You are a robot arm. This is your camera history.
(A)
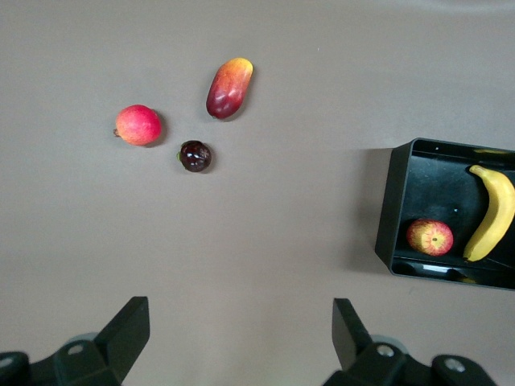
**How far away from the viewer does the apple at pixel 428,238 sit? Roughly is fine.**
0.57m

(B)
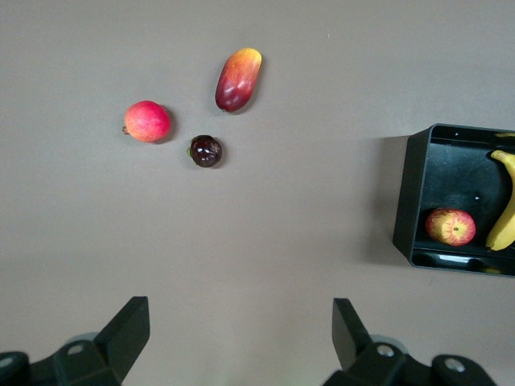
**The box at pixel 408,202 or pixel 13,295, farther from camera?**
pixel 13,295

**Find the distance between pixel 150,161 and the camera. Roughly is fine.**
0.63m

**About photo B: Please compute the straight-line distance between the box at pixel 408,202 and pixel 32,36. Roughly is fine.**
0.78m

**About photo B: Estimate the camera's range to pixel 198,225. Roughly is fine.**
0.64m

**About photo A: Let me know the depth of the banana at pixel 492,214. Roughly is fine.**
0.60m

